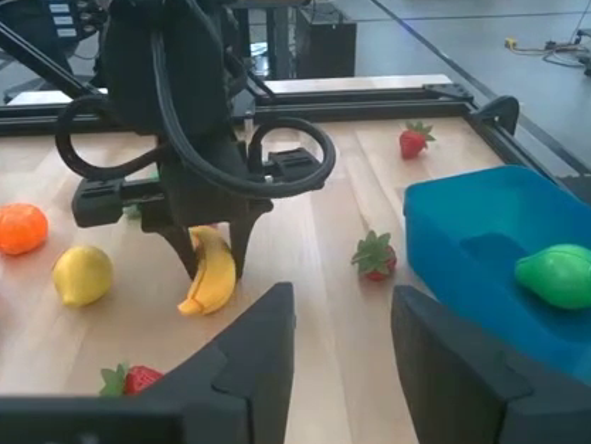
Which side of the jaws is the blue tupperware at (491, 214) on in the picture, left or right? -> right
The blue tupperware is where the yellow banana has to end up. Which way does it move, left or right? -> right
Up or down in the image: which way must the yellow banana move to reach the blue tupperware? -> up
